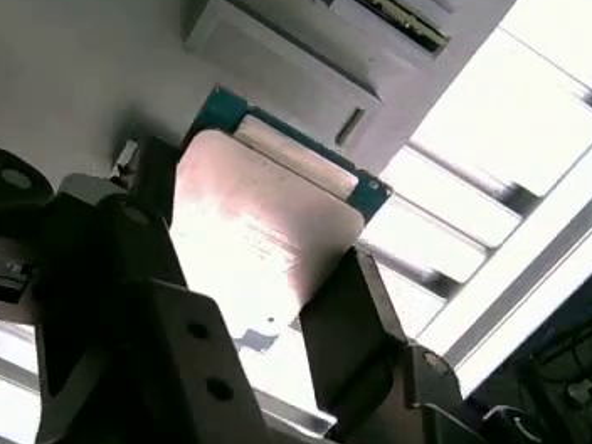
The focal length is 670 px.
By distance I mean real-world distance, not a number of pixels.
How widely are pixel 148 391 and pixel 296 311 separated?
0.273ft

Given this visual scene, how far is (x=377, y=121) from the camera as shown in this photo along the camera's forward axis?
212 millimetres

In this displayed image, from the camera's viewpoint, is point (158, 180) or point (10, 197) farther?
point (158, 180)

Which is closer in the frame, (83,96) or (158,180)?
(158,180)

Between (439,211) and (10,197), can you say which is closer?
(10,197)

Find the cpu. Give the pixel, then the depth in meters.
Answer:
[258,246], 0.150 meters

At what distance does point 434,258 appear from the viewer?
9.66 inches

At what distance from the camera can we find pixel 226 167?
141mm

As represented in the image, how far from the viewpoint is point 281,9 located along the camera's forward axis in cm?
19.4

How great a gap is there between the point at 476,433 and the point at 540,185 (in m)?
0.142

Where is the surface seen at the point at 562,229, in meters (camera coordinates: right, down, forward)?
(0.091, 0.003, 0.244)

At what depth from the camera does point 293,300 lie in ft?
0.520

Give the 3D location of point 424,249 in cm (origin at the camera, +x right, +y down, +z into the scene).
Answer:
(4.5, 1.0, 24.3)

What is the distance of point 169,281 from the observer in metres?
0.100

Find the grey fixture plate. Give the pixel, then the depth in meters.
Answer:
(74, 19), 0.189 meters

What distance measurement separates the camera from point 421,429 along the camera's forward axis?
10.0 centimetres

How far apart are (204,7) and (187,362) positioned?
0.128m

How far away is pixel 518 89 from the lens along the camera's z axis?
0.219m
